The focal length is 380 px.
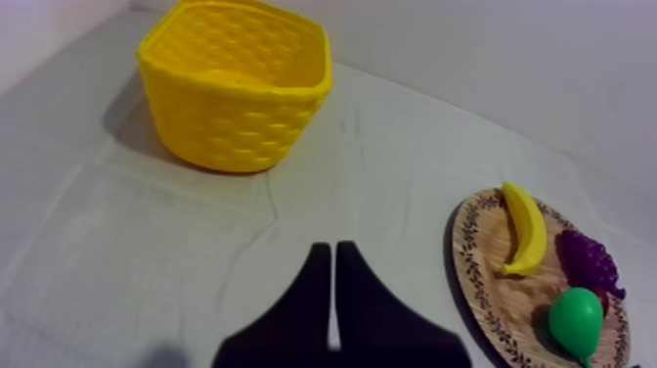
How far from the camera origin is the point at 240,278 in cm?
31.4

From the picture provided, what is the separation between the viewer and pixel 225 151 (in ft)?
1.191

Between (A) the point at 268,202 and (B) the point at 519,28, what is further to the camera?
(B) the point at 519,28

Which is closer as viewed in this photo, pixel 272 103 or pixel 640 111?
pixel 272 103

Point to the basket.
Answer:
[232,82]

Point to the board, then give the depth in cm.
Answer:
(478, 256), 40.7 cm

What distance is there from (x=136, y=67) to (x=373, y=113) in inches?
14.89

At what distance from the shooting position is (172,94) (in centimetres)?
30.9

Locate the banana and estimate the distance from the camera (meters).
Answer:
(524, 227), 0.448 meters

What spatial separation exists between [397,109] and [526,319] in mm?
402

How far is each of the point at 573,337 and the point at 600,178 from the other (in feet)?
2.049

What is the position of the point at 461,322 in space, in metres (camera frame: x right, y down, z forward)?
(0.133, 0.135, 0.342)

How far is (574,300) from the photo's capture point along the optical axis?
0.332 m

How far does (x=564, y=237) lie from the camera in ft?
1.567

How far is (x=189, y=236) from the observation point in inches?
12.94

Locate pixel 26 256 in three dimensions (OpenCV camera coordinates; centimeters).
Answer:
(-26.3, 6.1, 24.9)

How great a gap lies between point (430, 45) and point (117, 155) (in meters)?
0.550

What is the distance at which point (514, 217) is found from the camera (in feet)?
1.553

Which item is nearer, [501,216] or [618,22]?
[501,216]

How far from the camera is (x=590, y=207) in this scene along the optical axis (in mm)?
621
